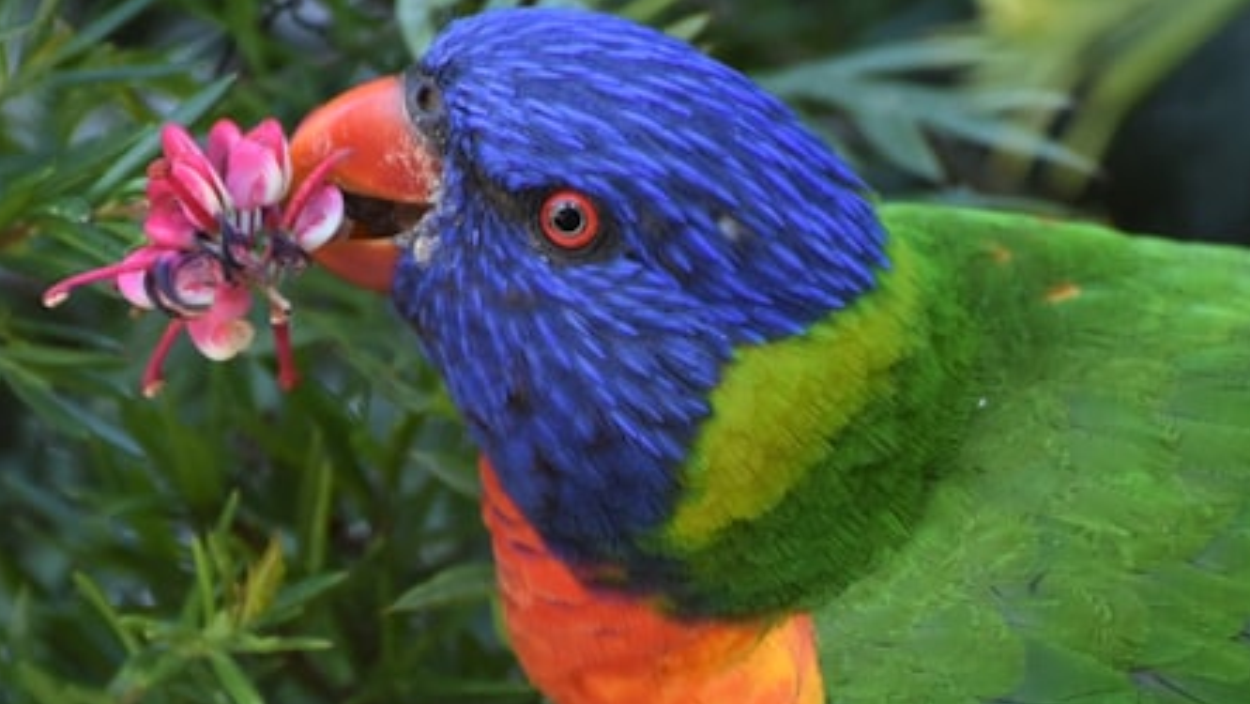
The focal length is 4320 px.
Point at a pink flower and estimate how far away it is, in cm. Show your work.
Position in the image: (221, 240)
Endpoints: (144, 390), (288, 139)
Span in the image = √((288 - 144)² + (390 - 139)²) = 289 px
True span ≈ 2.3 cm
Depth = focal length · true span / span in the image = 4320 · 2.3 / 289 = 34.4 cm
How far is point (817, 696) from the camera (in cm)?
34.9
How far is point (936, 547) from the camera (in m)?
0.35
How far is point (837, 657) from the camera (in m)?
0.35
